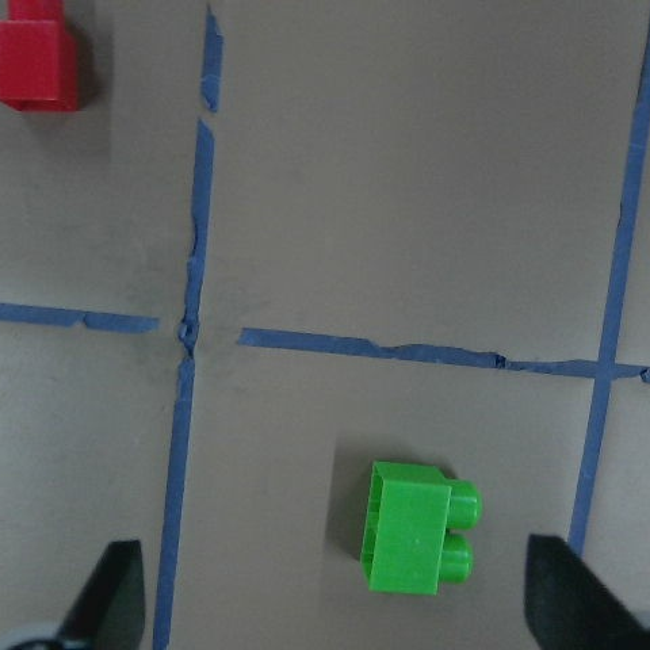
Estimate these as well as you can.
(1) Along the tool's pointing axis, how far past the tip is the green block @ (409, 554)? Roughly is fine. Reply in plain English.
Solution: The approach depth from the fingertips to the green block @ (409, 554) is about 17 cm.
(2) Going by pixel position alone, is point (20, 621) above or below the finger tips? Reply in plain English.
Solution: Point (20, 621) appears below the finger tips in the shot.
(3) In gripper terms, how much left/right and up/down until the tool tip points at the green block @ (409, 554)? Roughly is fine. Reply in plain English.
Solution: The lateral and vertical move bringing the gripper in line with the green block @ (409, 554) is 5 cm to the right and 9 cm down.
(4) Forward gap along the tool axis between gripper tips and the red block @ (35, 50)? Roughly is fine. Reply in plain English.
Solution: The approach-axis offset between the TCP and the red block @ (35, 50) is 16 cm.
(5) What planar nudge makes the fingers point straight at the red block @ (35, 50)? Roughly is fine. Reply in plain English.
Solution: The sideways and vertical offset from the gripper's axis to the red block @ (35, 50) is 13 cm to the left and 17 cm up.
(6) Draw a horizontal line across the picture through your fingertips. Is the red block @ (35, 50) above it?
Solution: Yes.
